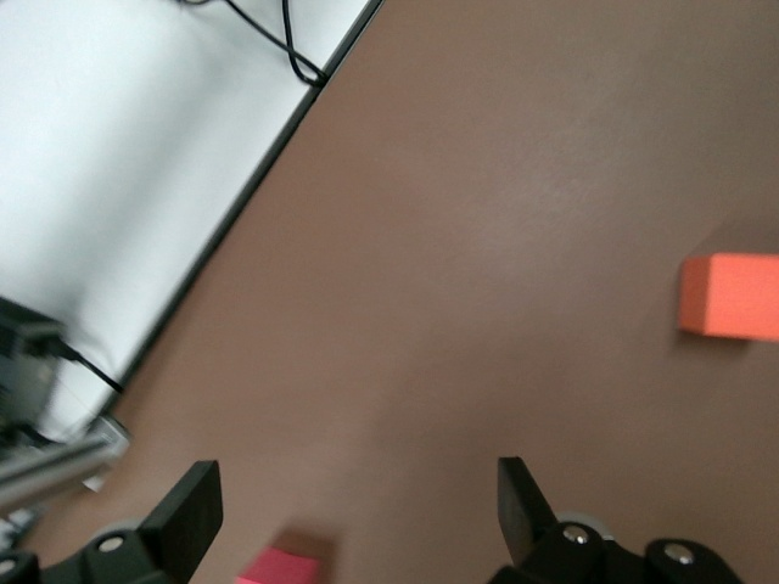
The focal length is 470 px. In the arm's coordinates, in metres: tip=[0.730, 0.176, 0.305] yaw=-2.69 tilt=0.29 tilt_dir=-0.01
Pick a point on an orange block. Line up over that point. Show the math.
Orange block: pixel (728, 298)
Spot straight below the gripper: (460, 357)
Gap right in the picture: about 0.211 m
Gap up in the picture: about 0.055 m
Picture right, in the arm's axes = (cos(yaw), sin(yaw)) = (cos(-2.69), sin(-2.69)) = (-0.900, -0.436)
Picture up, in the arm's axes = (-sin(yaw), cos(yaw)) = (0.436, -0.900)
Move = gap right * picture right + gap up * picture up = 0.211 * (-0.900, -0.436) + 0.055 * (0.436, -0.900) = (-0.166, -0.141) m
New position = tip + move = (0.730, 0.176) + (-0.166, -0.141) = (0.564, 0.035) m
Length of the move = sqrt((-0.166)^2 + (-0.141)^2) = 0.218 m
Lined up before moving (within 0.02 m)? 0.218 >= 0.02, so no
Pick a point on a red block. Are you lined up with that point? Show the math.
Red block: pixel (274, 566)
Spot straight below the gripper: (460, 357)
Gap right in the picture: about -0.188 m
Gap up in the picture: about -0.212 m
Picture right, in the arm's axes = (cos(yaw), sin(yaw)) = (cos(-2.69), sin(-2.69)) = (-0.900, -0.436)
Picture up, in the arm's axes = (-sin(yaw), cos(yaw)) = (0.436, -0.900)
Move = gap right * picture right + gap up * picture up = -0.188 * (-0.900, -0.436) + (-0.212) * (0.436, -0.900) = (0.077, 0.273) m
New position = tip + move = (0.730, 0.176) + (0.077, 0.273) = (0.807, 0.449) m
Length of the move = sqrt(0.077^2 + 0.273^2) = 0.284 m
Lined up (within 0.02 m)? 0.284 >= 0.02, so no
